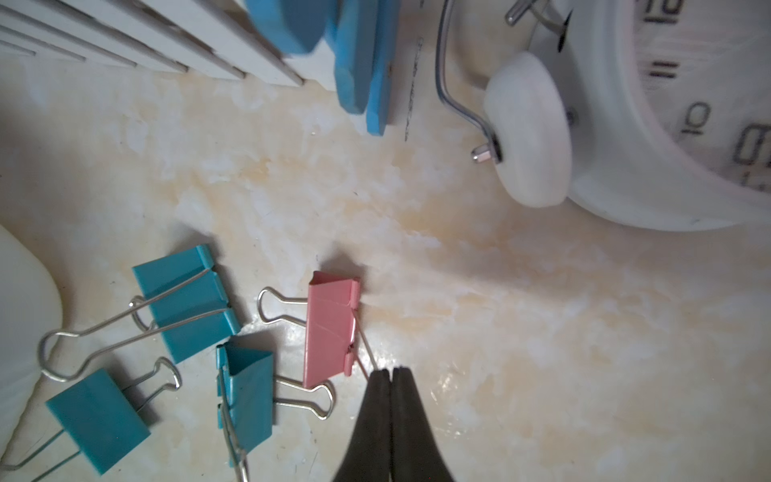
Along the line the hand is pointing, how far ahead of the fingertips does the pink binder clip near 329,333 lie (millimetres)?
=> 37 millimetres in the pointing direction.
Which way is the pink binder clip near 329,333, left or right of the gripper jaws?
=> I'd say left.
